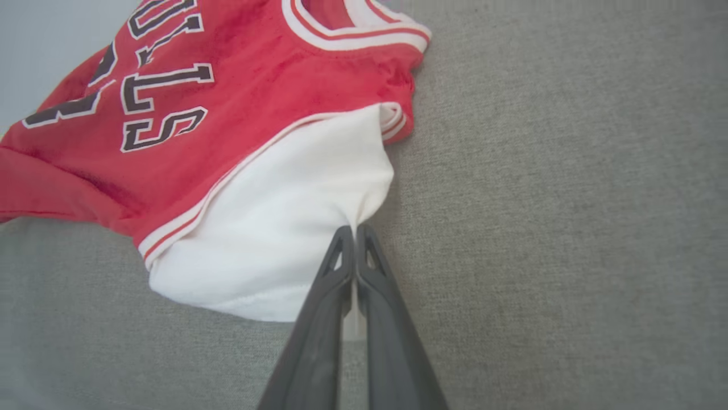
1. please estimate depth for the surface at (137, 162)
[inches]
7.2 in
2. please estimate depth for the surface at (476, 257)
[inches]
4.3 in
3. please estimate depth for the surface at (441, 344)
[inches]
4.3 in
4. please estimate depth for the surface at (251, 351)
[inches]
5.2 in
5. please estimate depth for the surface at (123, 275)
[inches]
6.6 in
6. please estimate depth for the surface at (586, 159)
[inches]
4.4 in
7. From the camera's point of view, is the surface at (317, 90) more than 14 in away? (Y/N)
N
